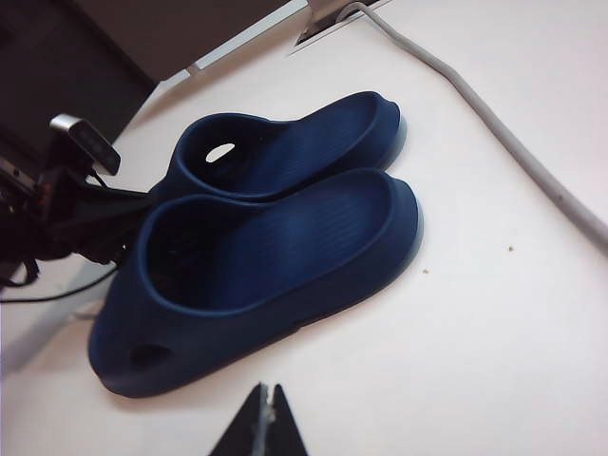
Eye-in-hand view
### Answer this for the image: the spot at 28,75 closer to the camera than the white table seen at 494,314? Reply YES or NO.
NO

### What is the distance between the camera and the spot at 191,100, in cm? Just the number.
75

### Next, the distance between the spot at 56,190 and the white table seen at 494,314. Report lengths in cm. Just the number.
34

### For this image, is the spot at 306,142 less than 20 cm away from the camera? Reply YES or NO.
NO

